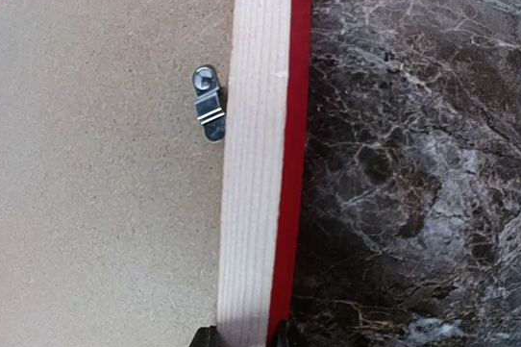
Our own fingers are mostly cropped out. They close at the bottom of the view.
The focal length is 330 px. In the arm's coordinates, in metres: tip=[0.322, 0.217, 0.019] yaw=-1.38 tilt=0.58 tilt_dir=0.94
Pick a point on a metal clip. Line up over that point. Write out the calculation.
Metal clip: pixel (210, 114)
Going straight down, the gripper lands at: (247, 340)
Error right in the picture: about -0.012 m
Error up in the picture: about 0.070 m
Picture right, in the arm's axes = (cos(yaw), sin(yaw)) = (cos(-1.38), sin(-1.38)) = (0.190, -0.982)
Picture up, in the arm's axes = (-sin(yaw), cos(yaw)) = (0.982, 0.190)
Move = error right * picture right + error up * picture up = -0.012 * (0.190, -0.982) + 0.070 * (0.982, 0.190) = (0.066, 0.025) m
Target = tip + move = (0.322, 0.217) + (0.066, 0.025) = (0.388, 0.242) m
Distance to move = sqrt(0.066^2 + 0.025^2) = 0.071 m
Already lined up (within 0.02 m)? 0.071 >= 0.02, so no
